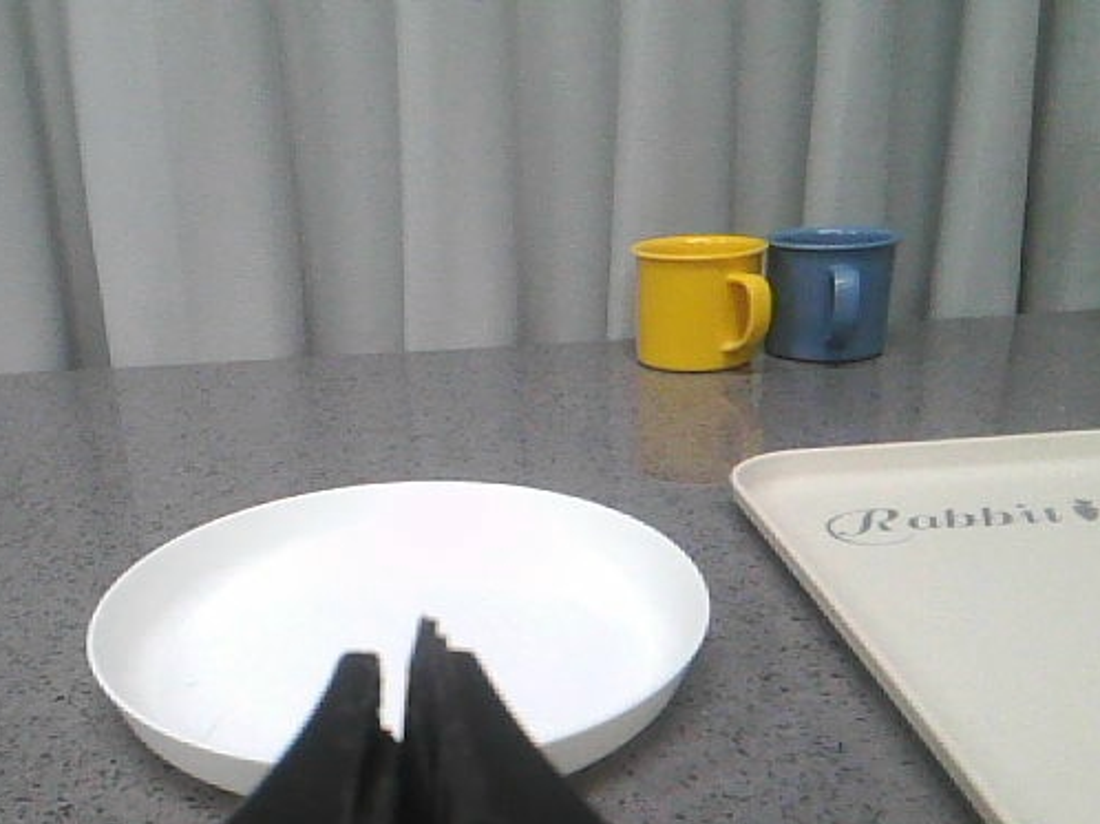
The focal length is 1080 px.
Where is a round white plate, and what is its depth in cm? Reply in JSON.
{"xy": [400, 608], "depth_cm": 36.6}
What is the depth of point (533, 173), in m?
0.690
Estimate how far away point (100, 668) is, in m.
0.297
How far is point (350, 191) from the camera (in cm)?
69.3
